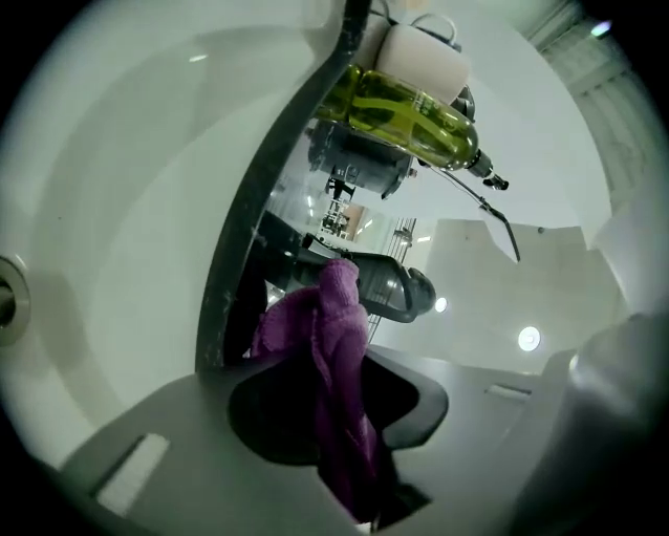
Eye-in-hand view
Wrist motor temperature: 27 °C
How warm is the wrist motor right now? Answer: The wrist motor is at 27 °C.
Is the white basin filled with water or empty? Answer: Empty
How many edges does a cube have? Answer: Twelve edges
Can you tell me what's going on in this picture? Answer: A gripper is holding a purple cloth beside a white sink, with a clear green bottle and other items nearby.
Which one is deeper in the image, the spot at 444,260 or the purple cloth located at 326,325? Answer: The spot at 444,260
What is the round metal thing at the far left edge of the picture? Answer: It is the drain of the sink.
